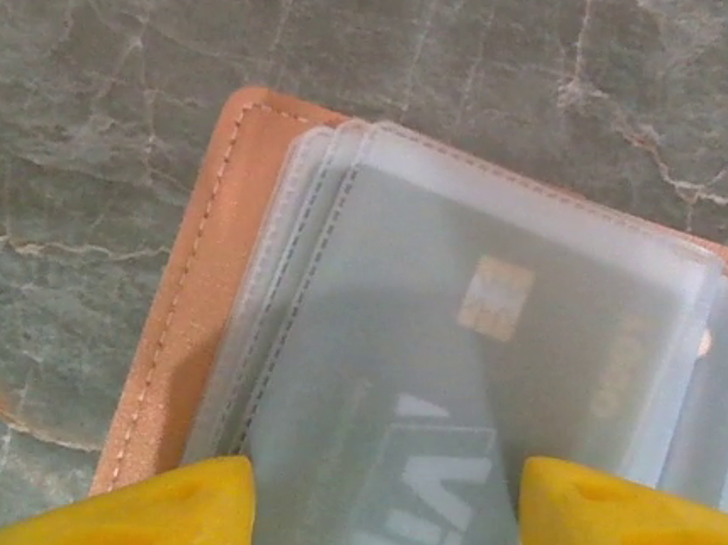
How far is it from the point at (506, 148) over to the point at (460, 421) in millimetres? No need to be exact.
45mm.
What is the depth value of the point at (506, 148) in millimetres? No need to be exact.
109mm.
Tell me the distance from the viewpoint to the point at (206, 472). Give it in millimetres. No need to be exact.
86mm.
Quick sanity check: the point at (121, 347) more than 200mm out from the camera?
Nope.
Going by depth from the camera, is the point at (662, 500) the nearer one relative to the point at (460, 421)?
Yep.
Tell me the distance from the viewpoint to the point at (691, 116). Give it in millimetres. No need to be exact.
109mm.
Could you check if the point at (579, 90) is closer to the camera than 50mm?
Nope.
